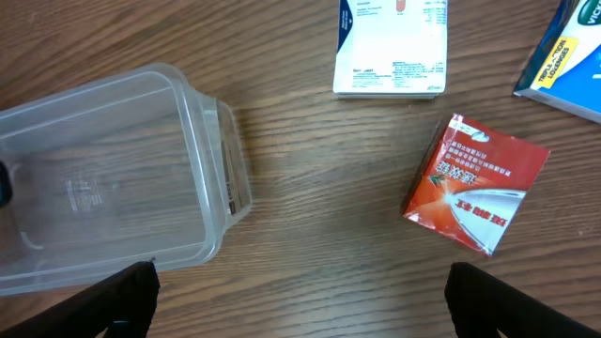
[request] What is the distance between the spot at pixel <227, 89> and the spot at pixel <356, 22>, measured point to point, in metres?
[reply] Around 0.13 m, point to point.
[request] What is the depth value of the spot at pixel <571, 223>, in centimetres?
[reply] That's 24 cm.
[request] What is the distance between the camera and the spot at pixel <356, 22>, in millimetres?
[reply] Close to 225 mm.
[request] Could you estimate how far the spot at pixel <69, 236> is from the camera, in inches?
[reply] That's 13 in.
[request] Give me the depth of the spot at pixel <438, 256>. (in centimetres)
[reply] The spot at pixel <438, 256> sits about 26 cm away.
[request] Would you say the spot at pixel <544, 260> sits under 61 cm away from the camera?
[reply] Yep.
